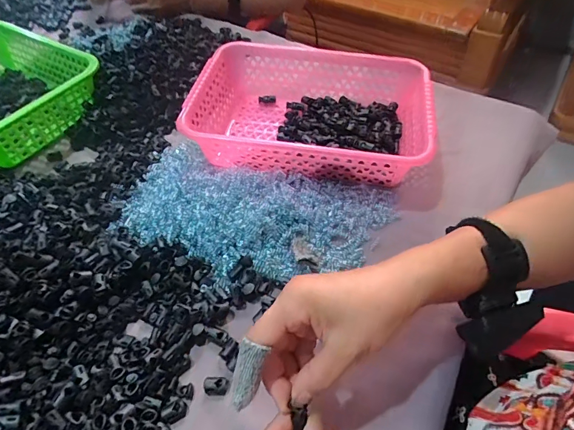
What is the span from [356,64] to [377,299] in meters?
0.42

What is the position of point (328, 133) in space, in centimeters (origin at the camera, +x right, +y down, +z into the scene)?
(5.7, -11.0, 51.6)

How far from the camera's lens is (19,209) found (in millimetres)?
427

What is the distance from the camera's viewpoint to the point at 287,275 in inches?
16.27

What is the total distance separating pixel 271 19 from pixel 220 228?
31.20 inches

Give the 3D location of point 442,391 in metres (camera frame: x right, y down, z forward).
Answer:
(0.136, 0.154, 0.331)

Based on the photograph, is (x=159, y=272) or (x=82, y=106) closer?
(x=159, y=272)

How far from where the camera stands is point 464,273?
0.29 meters

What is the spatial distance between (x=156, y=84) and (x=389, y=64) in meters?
0.35

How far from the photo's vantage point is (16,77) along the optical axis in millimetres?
662

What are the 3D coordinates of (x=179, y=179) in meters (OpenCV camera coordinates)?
(-0.132, -0.044, 0.472)

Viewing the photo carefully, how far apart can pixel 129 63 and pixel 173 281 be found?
0.39 meters

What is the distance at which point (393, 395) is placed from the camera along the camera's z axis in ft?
1.13

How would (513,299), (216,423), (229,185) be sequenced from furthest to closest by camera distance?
(229,185)
(216,423)
(513,299)

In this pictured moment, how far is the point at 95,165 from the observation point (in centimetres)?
52.9

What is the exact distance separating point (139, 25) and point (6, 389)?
0.62 metres

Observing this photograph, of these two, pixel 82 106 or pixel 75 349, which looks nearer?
pixel 75 349

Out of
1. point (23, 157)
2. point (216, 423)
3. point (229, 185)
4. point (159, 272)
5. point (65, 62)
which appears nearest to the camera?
point (216, 423)

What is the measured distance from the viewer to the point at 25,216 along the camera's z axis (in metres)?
0.42

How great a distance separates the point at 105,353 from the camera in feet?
1.19

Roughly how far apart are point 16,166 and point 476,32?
3.884 feet

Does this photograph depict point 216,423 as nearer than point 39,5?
Yes

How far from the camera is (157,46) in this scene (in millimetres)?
650
